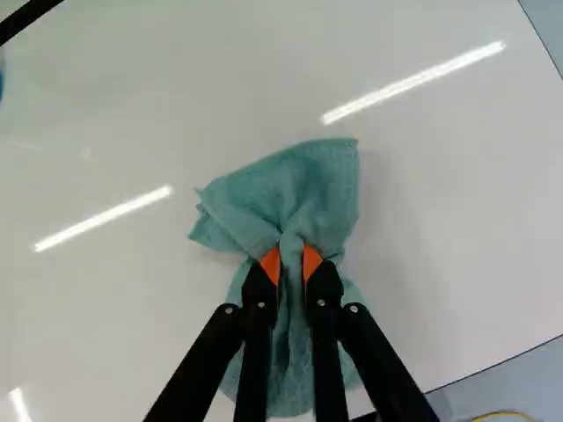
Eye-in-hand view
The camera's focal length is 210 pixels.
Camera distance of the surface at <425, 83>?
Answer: approximately 20.7cm
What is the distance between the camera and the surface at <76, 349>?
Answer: approximately 23.7cm
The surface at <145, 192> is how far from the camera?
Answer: approximately 23.3cm
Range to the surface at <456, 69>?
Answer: approximately 20.4cm
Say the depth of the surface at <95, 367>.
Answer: approximately 23.4cm
